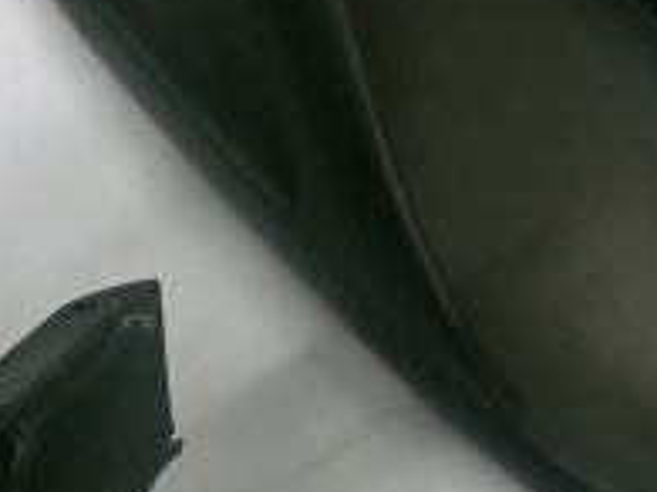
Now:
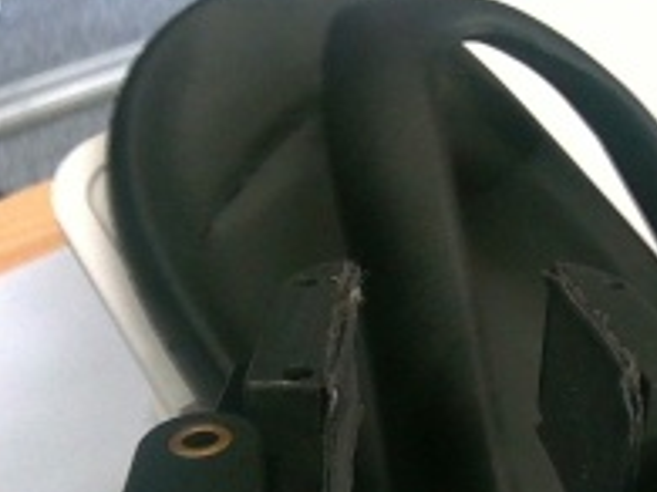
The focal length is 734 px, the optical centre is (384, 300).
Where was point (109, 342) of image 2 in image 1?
out of view
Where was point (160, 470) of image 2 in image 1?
on the gripper
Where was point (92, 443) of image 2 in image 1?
out of view
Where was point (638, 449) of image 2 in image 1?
on the gripper
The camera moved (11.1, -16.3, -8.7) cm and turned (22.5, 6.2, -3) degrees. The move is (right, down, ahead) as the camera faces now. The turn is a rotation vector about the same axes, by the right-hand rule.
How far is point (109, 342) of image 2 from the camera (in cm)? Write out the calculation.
In image 1: out of view, so can't triangulate
Depth ≈ 36.1 cm
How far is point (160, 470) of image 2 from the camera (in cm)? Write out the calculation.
In image 1: it moves with the camera, so can't triangulate
Depth ≈ 6.6 cm
